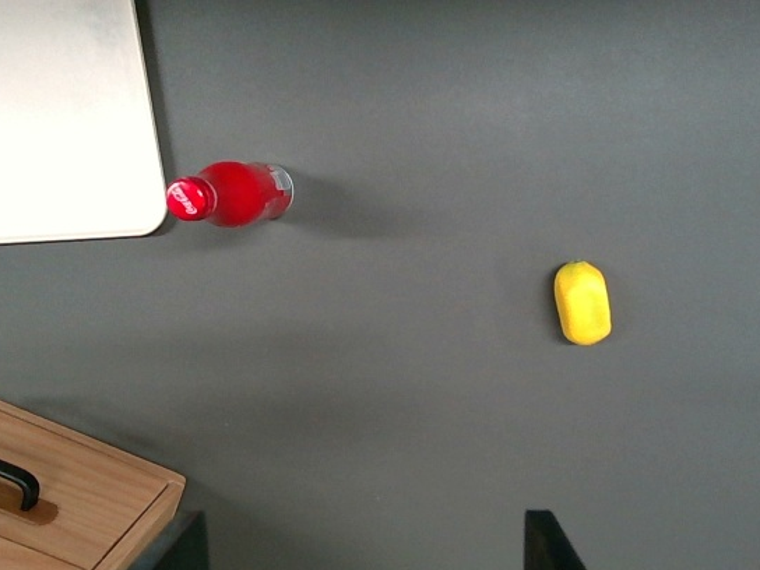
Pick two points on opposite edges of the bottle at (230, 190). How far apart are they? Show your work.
Actual span ≈ 5.1 cm
Opposite edges: (230, 161), (230, 227)
Apparent span = 227 − 161 = 66 px
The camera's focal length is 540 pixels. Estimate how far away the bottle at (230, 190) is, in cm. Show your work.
Distance from the camera = focal length × actual span ÷ apparent span = 540 × 5.1 ÷ 66 = 41.7 cm
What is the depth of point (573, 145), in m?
0.496
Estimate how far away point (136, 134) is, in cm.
51.1
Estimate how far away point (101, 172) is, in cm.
52.3
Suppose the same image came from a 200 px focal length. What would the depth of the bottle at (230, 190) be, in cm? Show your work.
Distance from the camera = focal length × actual span ÷ apparent span = 200 × 5.1 ÷ 66 = 15.5 cm
